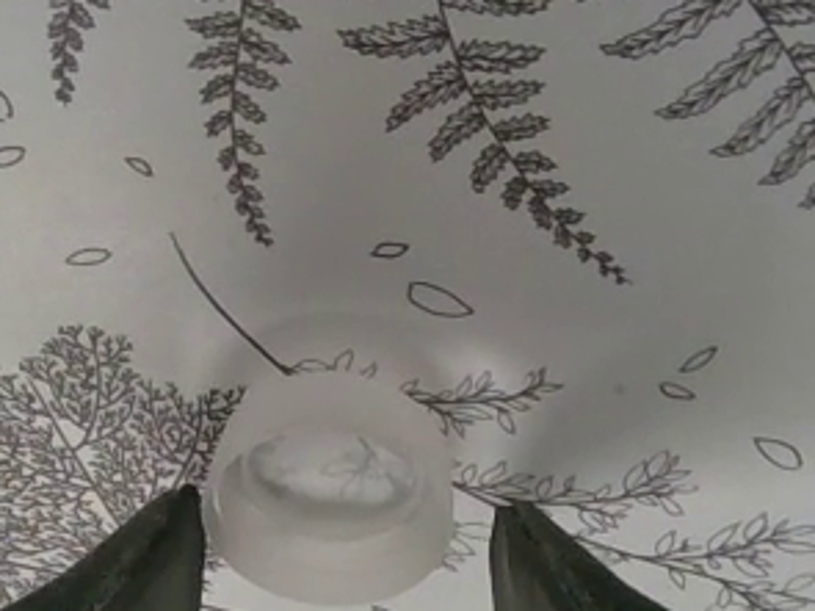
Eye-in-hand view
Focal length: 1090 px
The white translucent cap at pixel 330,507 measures 1.3 in across.
